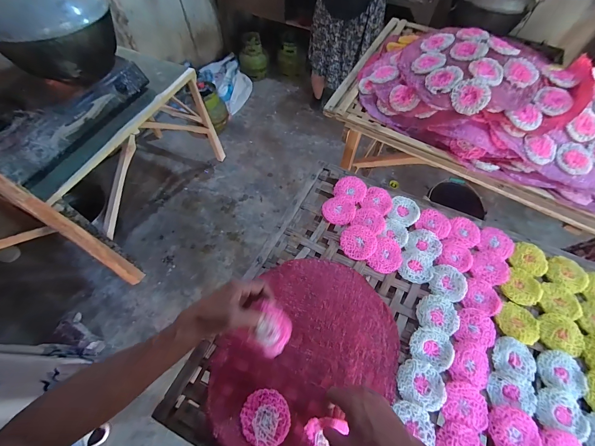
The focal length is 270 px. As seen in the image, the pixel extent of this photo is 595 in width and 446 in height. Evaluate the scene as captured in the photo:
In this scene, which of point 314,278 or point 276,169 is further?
point 276,169

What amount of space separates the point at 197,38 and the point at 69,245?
66.62 inches

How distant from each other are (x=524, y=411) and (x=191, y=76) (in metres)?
1.652

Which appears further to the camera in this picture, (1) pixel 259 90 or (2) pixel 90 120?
(1) pixel 259 90

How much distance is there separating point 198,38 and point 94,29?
1.255m

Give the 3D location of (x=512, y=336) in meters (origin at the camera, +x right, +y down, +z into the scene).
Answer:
(0.406, 0.214, 0.512)

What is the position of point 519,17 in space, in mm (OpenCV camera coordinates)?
(1244, -1155, 1524)

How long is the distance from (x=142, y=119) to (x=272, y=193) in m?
0.809

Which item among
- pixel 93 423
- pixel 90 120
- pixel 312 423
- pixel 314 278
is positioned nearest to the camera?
pixel 93 423

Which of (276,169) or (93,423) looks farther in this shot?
(276,169)

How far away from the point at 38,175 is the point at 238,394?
1.134m

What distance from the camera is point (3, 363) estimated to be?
29.38 inches

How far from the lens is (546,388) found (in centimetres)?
47.3

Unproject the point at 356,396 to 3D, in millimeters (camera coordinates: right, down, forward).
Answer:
(83, 245, 383)

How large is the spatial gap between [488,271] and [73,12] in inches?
59.02

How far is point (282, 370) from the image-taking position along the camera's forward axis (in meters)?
0.479

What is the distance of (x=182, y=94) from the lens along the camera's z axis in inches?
75.71

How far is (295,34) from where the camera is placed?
2.095 meters

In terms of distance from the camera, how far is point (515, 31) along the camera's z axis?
1.819 meters

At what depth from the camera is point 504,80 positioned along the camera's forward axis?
64.3cm

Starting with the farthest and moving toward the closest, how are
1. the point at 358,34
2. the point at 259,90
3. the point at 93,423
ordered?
the point at 259,90 → the point at 358,34 → the point at 93,423

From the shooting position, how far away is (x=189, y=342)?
14.60 inches

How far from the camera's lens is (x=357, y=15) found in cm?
148.3
